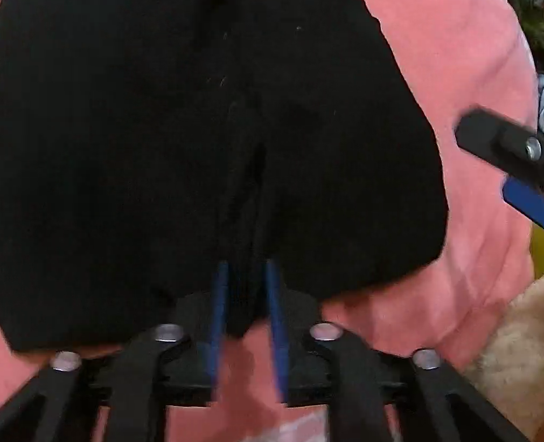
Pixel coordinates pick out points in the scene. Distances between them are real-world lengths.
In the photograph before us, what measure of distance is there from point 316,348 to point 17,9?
23.7 cm

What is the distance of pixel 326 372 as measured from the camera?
72 millimetres

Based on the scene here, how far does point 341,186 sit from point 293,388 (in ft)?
0.385

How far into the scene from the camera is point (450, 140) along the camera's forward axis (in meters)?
0.253

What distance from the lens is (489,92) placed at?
11.47 inches

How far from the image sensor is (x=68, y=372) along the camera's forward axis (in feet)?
0.196

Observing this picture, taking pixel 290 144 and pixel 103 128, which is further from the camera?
pixel 290 144

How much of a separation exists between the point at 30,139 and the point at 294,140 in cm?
12.9

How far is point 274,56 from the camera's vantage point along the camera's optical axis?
17.3 cm

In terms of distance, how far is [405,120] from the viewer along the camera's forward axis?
179 mm

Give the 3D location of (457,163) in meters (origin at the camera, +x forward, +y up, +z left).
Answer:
(0.250, 0.045, -0.159)

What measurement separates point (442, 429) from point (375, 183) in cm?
13.9

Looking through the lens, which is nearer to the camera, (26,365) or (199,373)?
(199,373)

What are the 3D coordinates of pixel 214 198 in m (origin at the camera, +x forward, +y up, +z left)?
(0.146, 0.010, 0.025)

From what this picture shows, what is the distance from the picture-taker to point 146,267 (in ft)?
0.451

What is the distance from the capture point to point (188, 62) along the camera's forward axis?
150mm

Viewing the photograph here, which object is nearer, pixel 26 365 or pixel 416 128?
pixel 26 365
